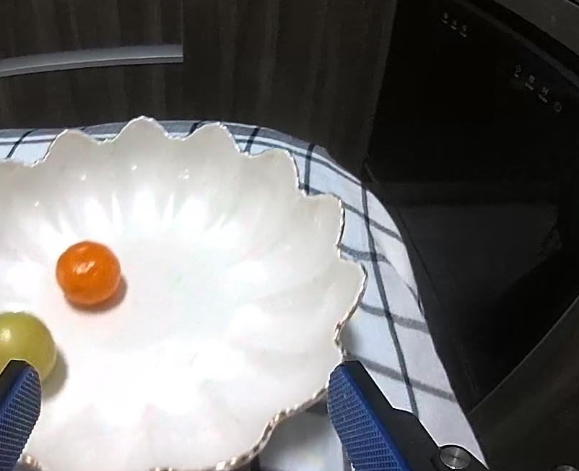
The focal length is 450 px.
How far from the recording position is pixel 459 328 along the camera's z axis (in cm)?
66.6

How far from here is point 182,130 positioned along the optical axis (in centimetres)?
45.2

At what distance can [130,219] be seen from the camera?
13.46 inches

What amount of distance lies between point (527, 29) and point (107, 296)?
534 millimetres

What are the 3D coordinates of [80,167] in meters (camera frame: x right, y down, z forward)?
(-0.167, -0.057, 0.328)

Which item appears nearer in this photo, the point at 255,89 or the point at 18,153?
the point at 18,153

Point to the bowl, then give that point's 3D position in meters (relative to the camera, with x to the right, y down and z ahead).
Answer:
(250, 206), at (-0.029, -0.021, 0.333)

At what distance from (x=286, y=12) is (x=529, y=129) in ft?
1.663

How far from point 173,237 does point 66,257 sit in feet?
0.302

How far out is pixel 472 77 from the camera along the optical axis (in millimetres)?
580

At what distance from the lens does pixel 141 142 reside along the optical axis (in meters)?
0.344

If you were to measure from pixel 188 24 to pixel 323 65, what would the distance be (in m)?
0.286

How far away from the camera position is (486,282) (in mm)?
598

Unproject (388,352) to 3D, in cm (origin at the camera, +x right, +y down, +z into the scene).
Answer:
(7.0, 7.8, 29.2)

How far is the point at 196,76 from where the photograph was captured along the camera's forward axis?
0.830m

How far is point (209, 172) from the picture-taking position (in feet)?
1.137

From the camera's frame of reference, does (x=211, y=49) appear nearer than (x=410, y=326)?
No

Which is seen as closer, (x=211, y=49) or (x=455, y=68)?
(x=455, y=68)
